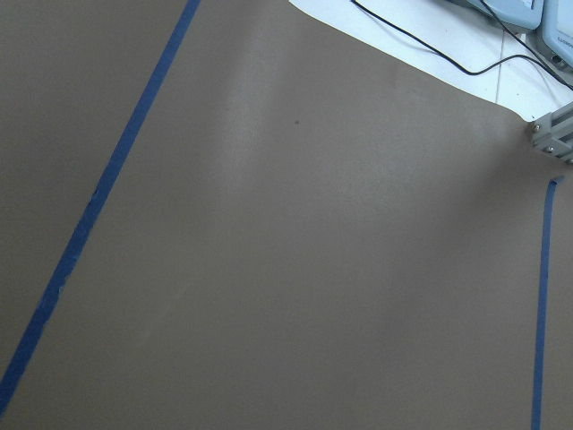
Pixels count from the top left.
Q1. How far is the spot at pixel <241, 39> to the spot at pixel <298, 301> in centimetres? Roughly is fine.
A1. 23 centimeters

Q2. Judging from the image, how far is the spot at pixel <563, 391> from the spot at pixel <376, 218> in centimetres? Roughly is fine.
A2. 23 centimeters

Q3. depth of the spot at pixel <241, 39>
[centimetres] Roughly is fine.
A3. 37 centimeters

Q4. The spot at pixel <298, 301> and the spot at pixel <563, 391>: which of them is farther from the lens?
A4. the spot at pixel <563, 391>

Q5. Need depth of the spot at pixel <490, 265> from the camera. [centimetres] Roughly is fine.
A5. 38 centimeters

